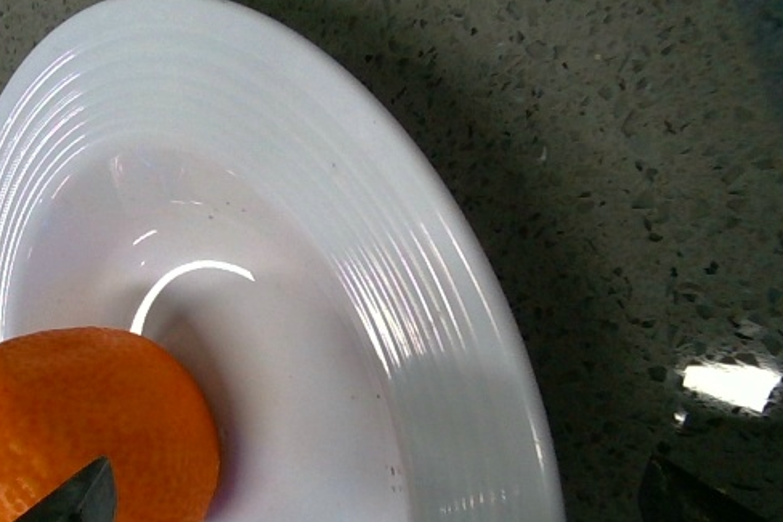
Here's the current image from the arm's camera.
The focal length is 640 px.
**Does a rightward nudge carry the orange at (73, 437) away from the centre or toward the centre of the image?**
toward the centre

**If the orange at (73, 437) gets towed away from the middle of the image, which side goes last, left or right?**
right

